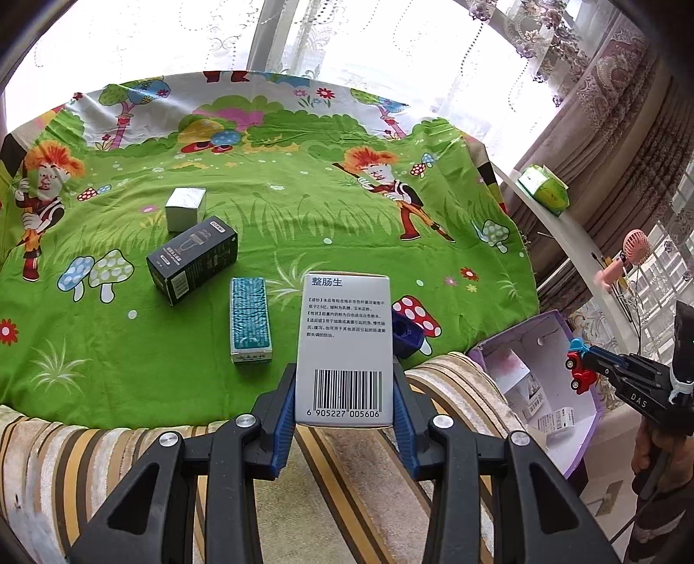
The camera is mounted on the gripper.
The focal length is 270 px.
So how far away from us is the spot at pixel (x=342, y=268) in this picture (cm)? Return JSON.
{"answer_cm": 29.9}
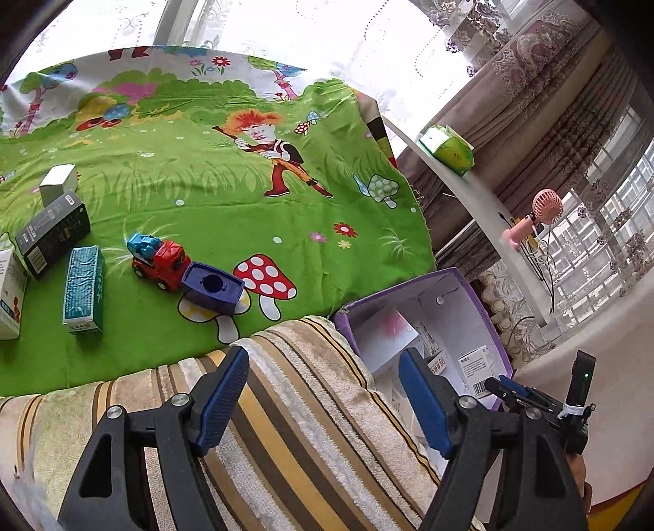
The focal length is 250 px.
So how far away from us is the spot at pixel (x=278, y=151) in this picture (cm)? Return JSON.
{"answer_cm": 39.4}
